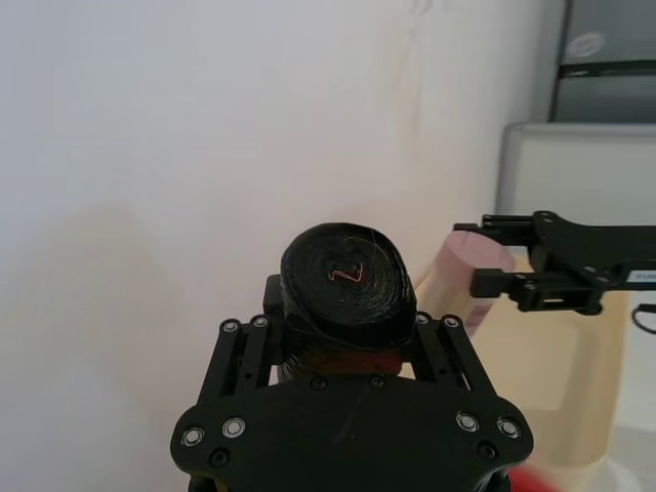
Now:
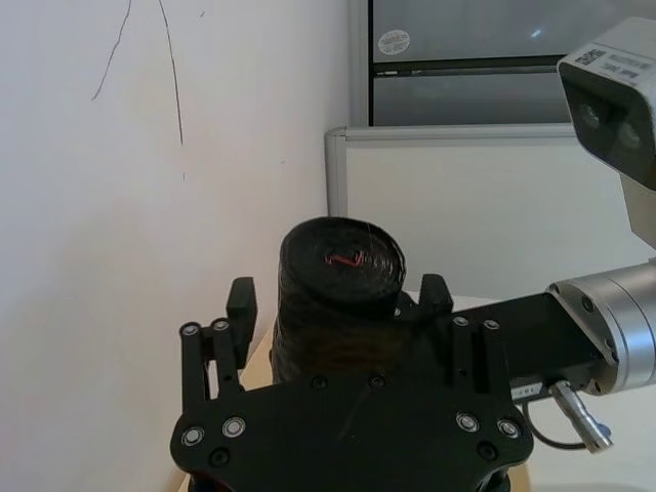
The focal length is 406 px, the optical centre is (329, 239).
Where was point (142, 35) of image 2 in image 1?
[409, 74]
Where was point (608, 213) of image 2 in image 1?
out of view
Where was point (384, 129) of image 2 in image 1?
[563, 125]
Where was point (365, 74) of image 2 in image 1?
[550, 74]
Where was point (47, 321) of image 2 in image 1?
[357, 210]
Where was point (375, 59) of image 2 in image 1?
[565, 61]
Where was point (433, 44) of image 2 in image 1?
[630, 44]
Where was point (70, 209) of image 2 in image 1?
[371, 160]
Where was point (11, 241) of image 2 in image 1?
[355, 170]
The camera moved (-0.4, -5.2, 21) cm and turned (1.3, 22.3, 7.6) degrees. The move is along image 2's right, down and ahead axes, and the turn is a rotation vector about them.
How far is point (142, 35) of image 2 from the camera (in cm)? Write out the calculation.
Same point in image 1: (409, 74)
Lens distortion: small
Corrected for the turn = (409, 74) rotated by (-1.3, -22.3, -7.6) degrees = (227, 85)
Disparity in x = 227 − 142 = 85 px
Pixels from centre = 227 − 329 = -102 px
Depth = (focal length × move right − pixels from centre × move ahead) / disparity = (406 × (-0.4) − (-102) × 21) / 85 = (-162.4 − (-2142)) / 85 = 1979.6 / 85 = 23.3 cm
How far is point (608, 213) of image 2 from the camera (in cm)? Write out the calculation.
Same point in image 1: out of view, so can't triangulate
Depth ≈ 68.7 cm
